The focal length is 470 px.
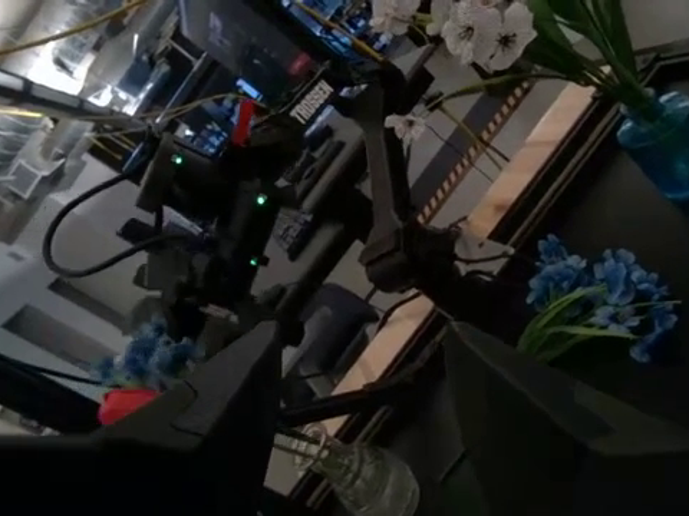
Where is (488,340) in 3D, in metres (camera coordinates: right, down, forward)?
(0.029, 0.017, 0.095)

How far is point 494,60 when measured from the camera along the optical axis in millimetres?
281

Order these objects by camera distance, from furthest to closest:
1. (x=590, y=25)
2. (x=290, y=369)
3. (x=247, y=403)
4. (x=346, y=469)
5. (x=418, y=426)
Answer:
(x=290, y=369) > (x=418, y=426) > (x=346, y=469) > (x=590, y=25) > (x=247, y=403)

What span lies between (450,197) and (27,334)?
15.419 ft

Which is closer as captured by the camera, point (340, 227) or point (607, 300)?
point (607, 300)

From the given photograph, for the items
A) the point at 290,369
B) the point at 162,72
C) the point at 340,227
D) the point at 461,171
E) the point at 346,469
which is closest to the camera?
the point at 346,469

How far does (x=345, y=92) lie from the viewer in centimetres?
62.7

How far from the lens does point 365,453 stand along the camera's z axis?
0.48 metres

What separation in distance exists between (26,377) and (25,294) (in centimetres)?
536.0

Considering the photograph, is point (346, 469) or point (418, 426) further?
point (418, 426)

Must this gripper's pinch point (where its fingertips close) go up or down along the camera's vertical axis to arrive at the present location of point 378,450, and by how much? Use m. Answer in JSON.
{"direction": "down", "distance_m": 0.185}

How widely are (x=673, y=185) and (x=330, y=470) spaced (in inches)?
16.74

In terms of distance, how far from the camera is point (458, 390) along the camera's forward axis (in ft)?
0.32

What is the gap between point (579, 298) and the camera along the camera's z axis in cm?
44.0

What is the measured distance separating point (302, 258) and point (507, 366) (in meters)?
1.02

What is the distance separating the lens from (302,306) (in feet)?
3.45

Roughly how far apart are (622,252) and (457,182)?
2325 mm

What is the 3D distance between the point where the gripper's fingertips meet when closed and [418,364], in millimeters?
499

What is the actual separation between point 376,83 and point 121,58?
4953 mm

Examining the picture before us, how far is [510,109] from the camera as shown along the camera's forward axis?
273.8 cm

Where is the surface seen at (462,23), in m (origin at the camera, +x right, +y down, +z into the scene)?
(0.069, -0.137, 0.275)

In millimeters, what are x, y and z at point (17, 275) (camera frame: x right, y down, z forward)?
(-3502, 194, 4794)

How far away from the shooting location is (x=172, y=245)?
1.397 feet

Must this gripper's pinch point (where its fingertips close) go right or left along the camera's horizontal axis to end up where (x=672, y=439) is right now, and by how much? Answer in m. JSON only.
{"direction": "right", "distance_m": 0.034}

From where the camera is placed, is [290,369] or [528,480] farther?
[290,369]

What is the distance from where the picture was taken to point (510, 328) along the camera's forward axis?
0.53 m

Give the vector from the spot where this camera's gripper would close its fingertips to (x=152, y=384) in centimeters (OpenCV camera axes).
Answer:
(-17.0, 9.0, 27.9)
